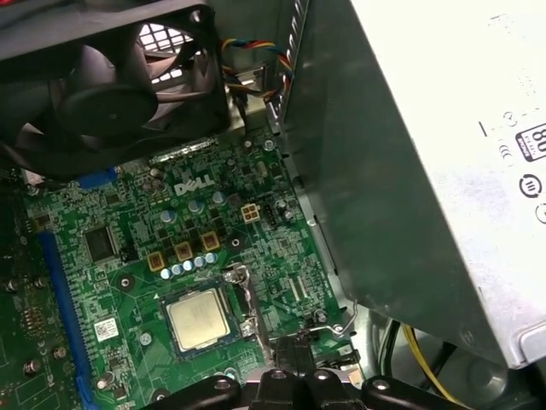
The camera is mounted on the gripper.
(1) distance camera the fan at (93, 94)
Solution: 0.118m
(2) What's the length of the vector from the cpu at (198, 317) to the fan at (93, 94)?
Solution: 0.143m
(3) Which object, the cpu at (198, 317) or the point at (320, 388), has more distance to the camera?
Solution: The cpu at (198, 317)
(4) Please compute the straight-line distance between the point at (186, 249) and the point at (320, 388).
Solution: 0.136m
